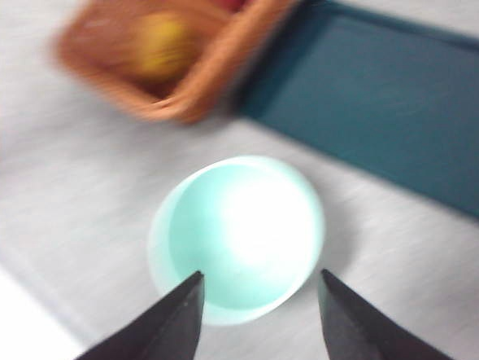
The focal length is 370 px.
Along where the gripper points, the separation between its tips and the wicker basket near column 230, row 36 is 24.8 centimetres.
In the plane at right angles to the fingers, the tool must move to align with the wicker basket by 2.6 centimetres to the left and 8.5 centimetres up.
